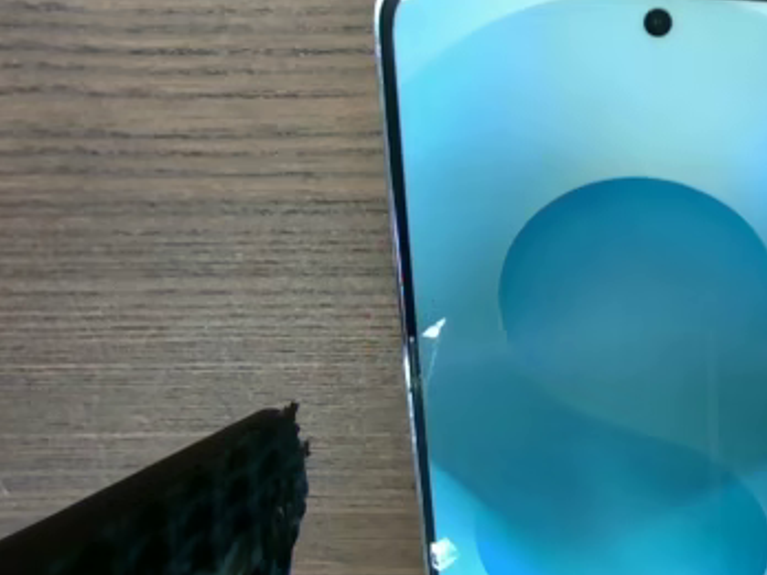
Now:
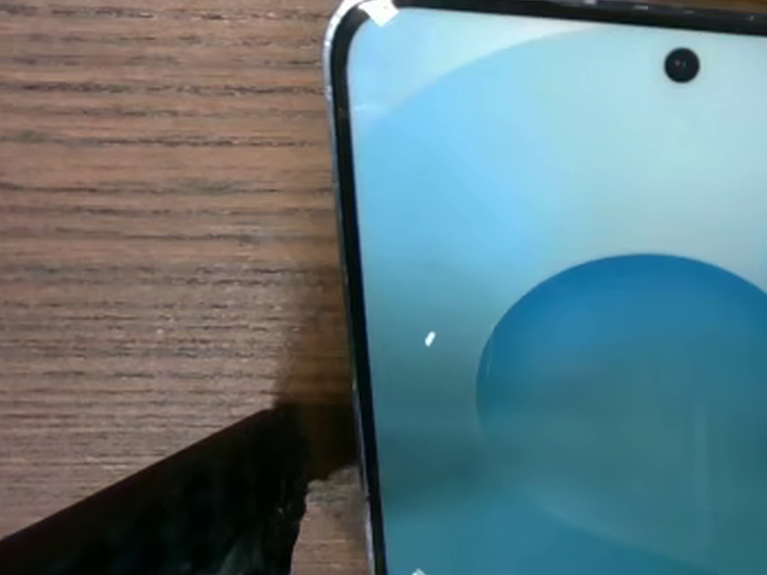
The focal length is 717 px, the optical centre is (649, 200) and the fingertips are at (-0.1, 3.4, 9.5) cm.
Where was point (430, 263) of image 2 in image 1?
[461, 187]
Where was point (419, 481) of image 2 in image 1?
[452, 380]
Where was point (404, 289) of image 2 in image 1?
[440, 212]
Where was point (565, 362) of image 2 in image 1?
[570, 271]
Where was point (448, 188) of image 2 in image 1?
[474, 127]
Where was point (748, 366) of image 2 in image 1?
[719, 272]
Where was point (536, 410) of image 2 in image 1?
[549, 311]
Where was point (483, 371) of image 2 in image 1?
[504, 281]
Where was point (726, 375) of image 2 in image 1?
[701, 280]
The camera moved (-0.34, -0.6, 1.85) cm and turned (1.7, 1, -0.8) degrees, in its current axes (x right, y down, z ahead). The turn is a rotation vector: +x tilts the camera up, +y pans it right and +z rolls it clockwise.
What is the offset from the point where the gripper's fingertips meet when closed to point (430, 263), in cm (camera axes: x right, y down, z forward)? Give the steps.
In image 1: (461, 187)
Lens distortion: small
Without the rotation = (461, 187) rotated by (-1.7, -1, 0.8) degrees = (448, 206)
Shift in y = 206 - 263 = -57 px
Pixels from centre = 206 - 200 = 6 px
Depth = (focal length * move down - pixels from centre * move ahead) / shift = (717 * (-0.6) - 6 * 1.85) / (-57) = (-430.2 - 11.1) / (-57) = -441.3 / (-57) = 7.7 cm
Right of the camera = (x - centre x) * depth / focal length = (430 - 649) * 7.7 / 717 = -2.4 cm
Down from the camera = (y - centre y) * depth / focal length = (263 - 200) * 7.7 / 717 = 0.7 cm
Offset = (right, down, depth) - fingertips = (-2.4, 0.7, 7.7) - (-0.1, 3.4, 9.5) = (-2.3, -2.7, -1.8) cm
Between the fingers? no
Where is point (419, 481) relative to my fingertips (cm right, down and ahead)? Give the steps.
In image 1: (452, 380)
Lens distortion: small
Without the rotation = (452, 380) rotated by (-1.7, -1, 0.8) degrees = (434, 401)
Shift in y = 401 - 481 = -80 px
Pixels from centre = 401 - 200 = 201 px
Depth = (focal length * move down - pixels from centre * move ahead) / shift = (717 * (-0.6) - 201 * 1.85) / (-80) = (-430.2 - 371.85) / (-80) = -802.05 / (-80) = 10.0 cm
Right of the camera = (x - centre x) * depth / focal length = (419 - 649) * 10.0 / 717 = -3.2 cm
Down from the camera = (y - centre y) * depth / focal length = (481 - 200) * 10.0 / 717 = 3.9 cm
Offset = (right, down, depth) - fingertips = (-3.2, 3.9, 10.0) - (-0.1, 3.4, 9.5) = (-3.1, 0.5, 0.5) cm
Between the fingers? maybe
